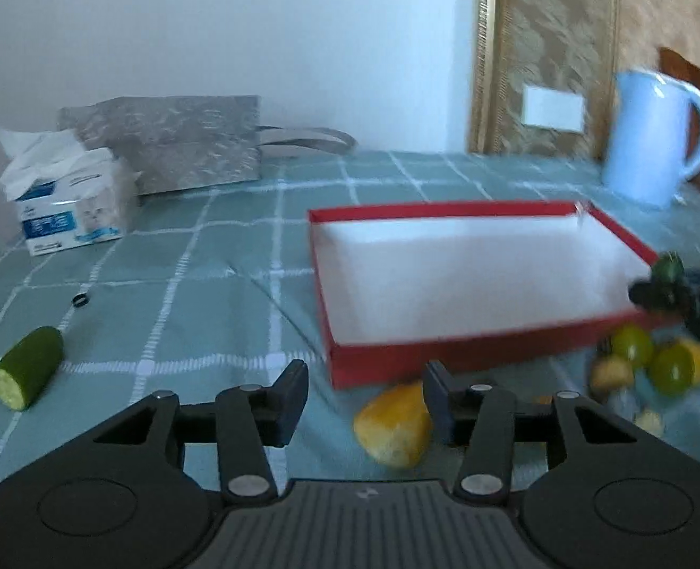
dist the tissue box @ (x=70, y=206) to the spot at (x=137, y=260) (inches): 4
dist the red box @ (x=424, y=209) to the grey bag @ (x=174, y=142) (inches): 13
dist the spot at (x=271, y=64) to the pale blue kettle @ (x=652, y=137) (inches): 28
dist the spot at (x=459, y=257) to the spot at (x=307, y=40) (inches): 23
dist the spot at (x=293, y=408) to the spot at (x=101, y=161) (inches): 15
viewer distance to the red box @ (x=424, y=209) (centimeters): 37
